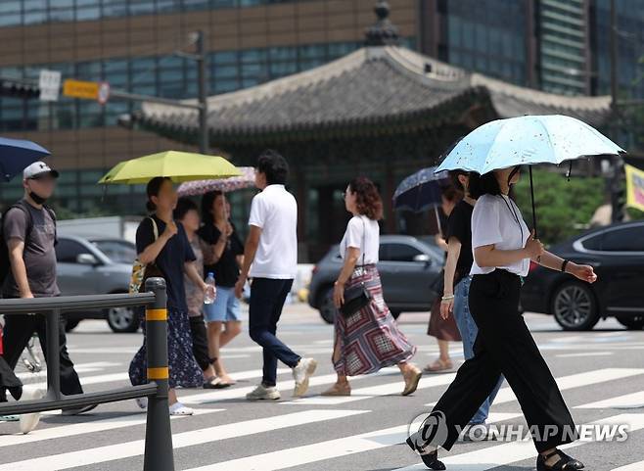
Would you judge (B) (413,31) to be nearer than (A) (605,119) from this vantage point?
No

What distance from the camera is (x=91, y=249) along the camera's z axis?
23.6m

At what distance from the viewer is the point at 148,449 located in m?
6.91

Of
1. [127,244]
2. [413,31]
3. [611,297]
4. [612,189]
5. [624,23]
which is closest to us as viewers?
[611,297]

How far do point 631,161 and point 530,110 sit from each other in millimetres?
10203

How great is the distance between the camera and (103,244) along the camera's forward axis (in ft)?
80.4

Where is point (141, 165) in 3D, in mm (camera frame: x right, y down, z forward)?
(-1363, -524, 10641)

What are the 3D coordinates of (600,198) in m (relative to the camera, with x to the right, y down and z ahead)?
(7.94, -1.06, 40.22)

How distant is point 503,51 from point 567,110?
16.5 metres

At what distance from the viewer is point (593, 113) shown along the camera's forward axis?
42.7 metres

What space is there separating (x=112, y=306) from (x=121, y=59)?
180 ft

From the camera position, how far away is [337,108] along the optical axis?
38.9 metres

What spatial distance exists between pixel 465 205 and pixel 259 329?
2653 mm

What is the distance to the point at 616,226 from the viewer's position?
750 inches

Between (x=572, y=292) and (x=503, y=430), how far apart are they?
10385 millimetres

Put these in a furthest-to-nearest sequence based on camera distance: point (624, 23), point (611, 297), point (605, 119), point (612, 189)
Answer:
1. point (624, 23)
2. point (605, 119)
3. point (612, 189)
4. point (611, 297)

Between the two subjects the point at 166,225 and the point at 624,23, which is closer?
the point at 166,225

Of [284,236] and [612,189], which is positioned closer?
[284,236]

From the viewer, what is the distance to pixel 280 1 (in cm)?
5712

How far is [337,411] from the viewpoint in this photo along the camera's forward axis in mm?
10227

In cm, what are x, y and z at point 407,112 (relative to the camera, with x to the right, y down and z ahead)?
(224, -322, 3684)

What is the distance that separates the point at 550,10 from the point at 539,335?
145 ft

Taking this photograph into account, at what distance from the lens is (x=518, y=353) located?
23.4 ft
